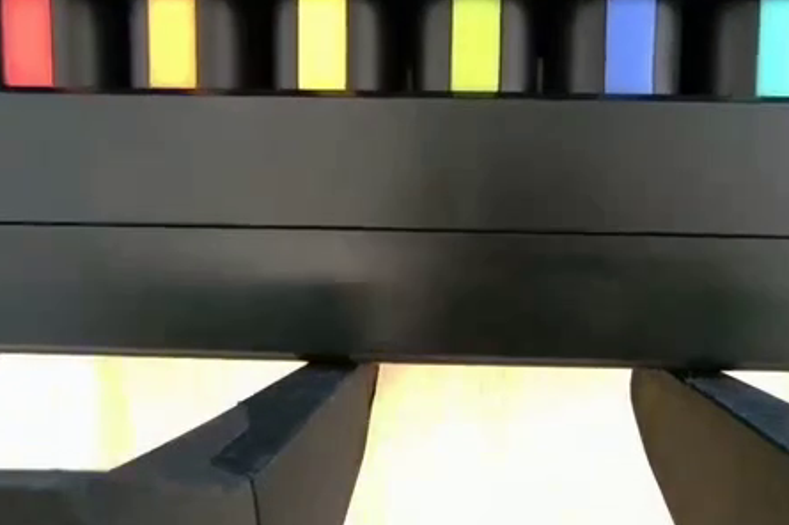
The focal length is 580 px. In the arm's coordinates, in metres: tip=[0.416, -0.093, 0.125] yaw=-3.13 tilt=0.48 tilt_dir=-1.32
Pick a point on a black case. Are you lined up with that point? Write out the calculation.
Black case: pixel (580, 231)
Going straight down, the gripper lands at: (506, 366)
Gap right in the image ≈ 0.013 m
Gap up in the image ≈ 0.023 m
Image right, in the arm's axes = (cos(yaw), sin(yaw)) = (cos(-3.13), sin(-3.13)) = (-1.000, -0.012)
Image up, in the arm's axes = (-sin(yaw), cos(yaw)) = (0.012, -1.000)
Move = gap right × image right + gap up × image up = 0.013 × (-1.000, -0.012) + 0.023 × (0.012, -1.000) = (-0.013, -0.023) m
Goal = tip + move = (0.416, -0.093) + (-0.013, -0.023) = (0.403, -0.116) m
Length of the move = √((-0.013)² + (-0.023)²) = 0.026 m
Lined up (within 0.02 m)? 0.026 ≥ 0.02, so no
